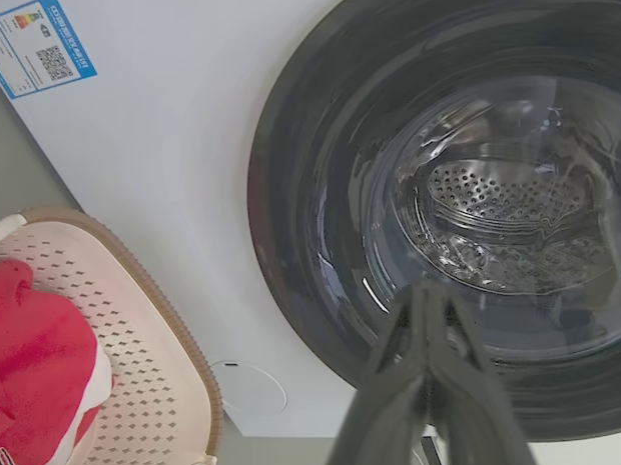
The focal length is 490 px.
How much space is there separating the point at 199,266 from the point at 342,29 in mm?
316

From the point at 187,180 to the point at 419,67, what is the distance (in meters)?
0.265

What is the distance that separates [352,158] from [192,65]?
6.29 inches

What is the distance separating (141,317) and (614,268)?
459 mm

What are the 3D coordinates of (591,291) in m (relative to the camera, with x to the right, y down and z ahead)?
(0.279, 0.059, 0.443)

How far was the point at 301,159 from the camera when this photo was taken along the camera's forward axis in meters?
0.427

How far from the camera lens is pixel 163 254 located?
0.592 meters

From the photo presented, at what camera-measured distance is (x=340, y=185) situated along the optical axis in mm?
442

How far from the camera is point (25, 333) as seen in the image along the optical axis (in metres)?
0.477

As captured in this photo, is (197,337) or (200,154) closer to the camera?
(200,154)

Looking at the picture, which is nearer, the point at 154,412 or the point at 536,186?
the point at 536,186

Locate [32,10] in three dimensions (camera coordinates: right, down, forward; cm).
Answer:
(-23.7, -19.3, 49.6)

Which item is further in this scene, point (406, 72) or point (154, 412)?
point (154, 412)

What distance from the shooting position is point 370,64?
0.373m

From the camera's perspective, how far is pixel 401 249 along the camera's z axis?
0.495 m

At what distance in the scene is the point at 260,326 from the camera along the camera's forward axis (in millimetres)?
600

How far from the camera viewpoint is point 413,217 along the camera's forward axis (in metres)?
0.485
